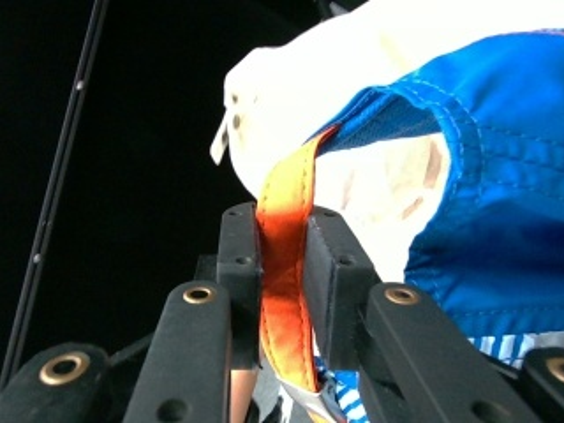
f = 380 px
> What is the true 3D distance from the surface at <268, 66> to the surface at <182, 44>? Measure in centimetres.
102.9 centimetres
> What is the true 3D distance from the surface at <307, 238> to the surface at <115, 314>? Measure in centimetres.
125.1 centimetres
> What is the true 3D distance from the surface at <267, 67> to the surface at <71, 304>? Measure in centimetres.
107.6 centimetres
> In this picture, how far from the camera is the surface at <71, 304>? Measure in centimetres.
111.5 centimetres
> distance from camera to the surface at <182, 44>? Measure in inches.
48.6 inches
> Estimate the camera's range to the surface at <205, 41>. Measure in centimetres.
128.0 centimetres
